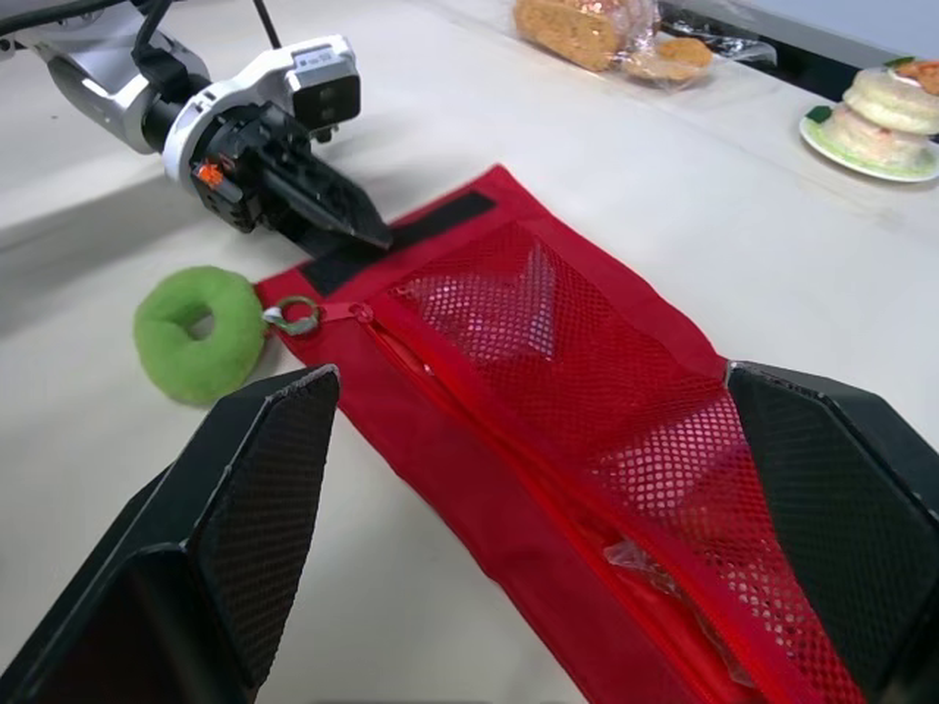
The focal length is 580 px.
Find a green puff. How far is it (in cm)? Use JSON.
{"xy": [194, 370], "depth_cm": 25.7}
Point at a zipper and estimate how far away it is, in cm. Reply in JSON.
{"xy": [399, 352], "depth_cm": 28.1}
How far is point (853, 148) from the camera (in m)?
0.463
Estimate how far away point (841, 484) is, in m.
0.070
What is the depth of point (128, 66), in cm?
29.6
